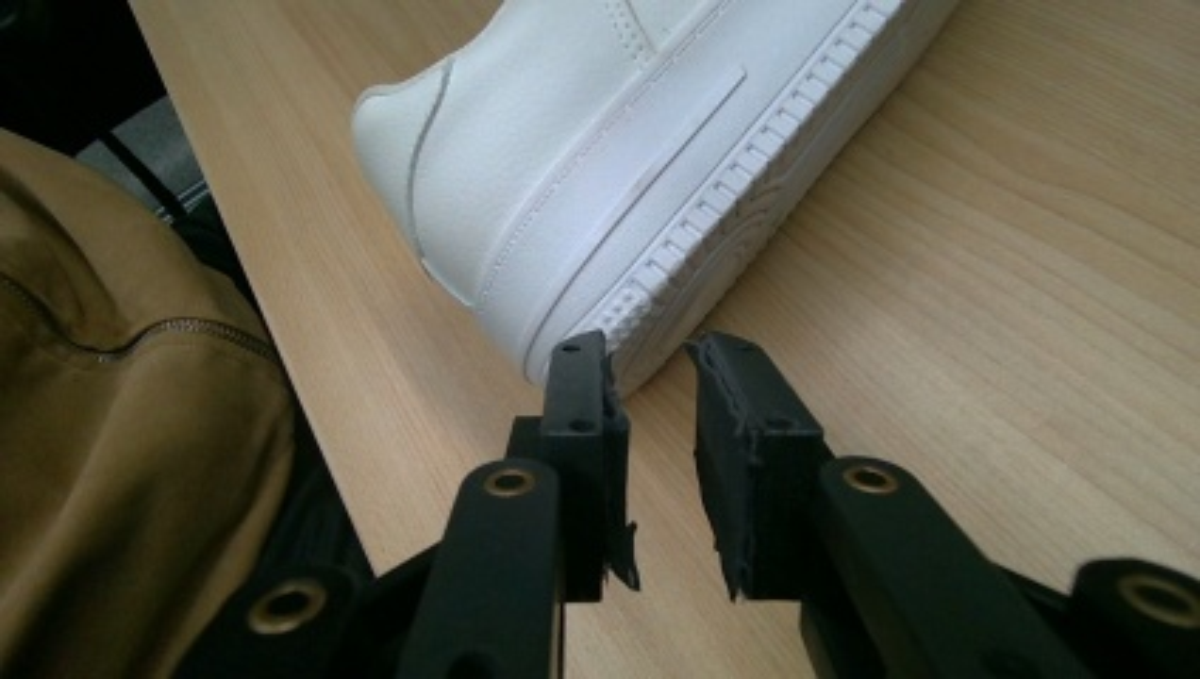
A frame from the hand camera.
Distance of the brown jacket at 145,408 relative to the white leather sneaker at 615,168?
Roughly 9.3 in
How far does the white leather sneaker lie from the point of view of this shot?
Roughly 5.1 in
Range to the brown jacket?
Roughly 10.0 in
